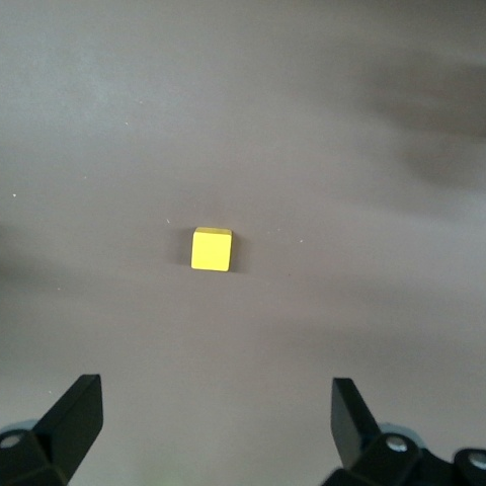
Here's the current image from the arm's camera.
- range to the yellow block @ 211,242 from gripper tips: 359 millimetres
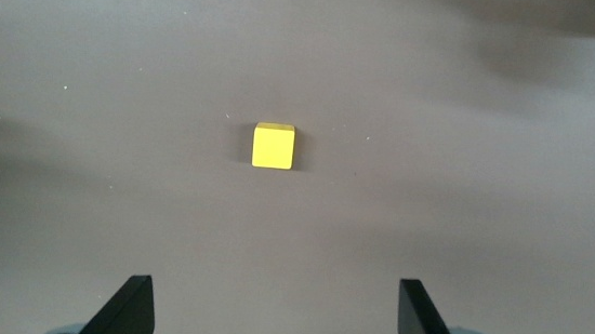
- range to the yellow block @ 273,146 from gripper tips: 364 millimetres
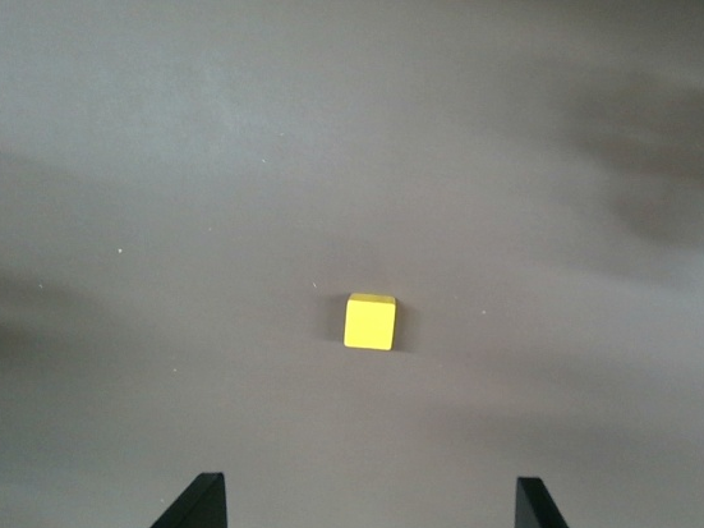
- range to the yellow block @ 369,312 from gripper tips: 353 millimetres
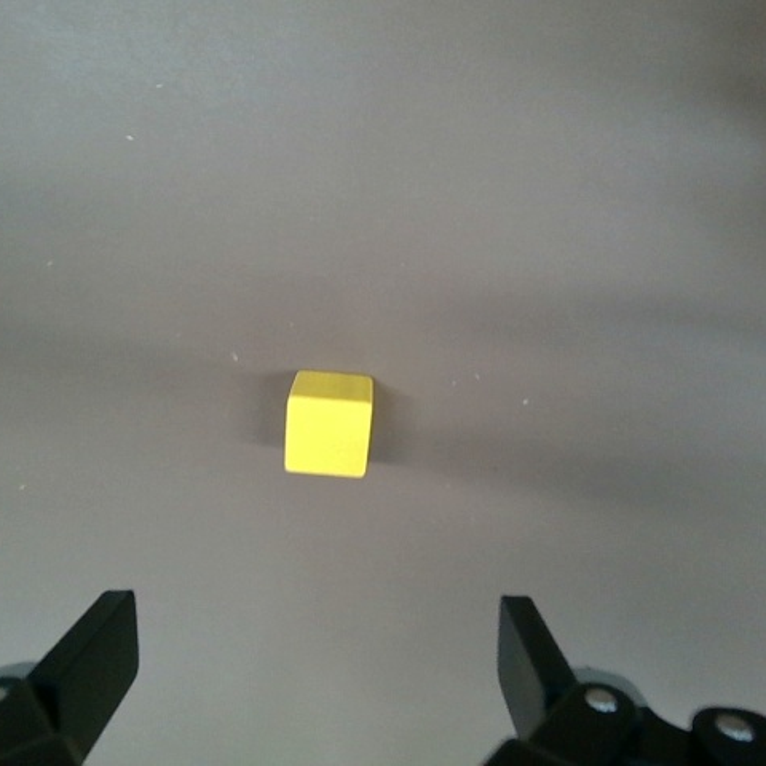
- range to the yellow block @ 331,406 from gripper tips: 204 millimetres
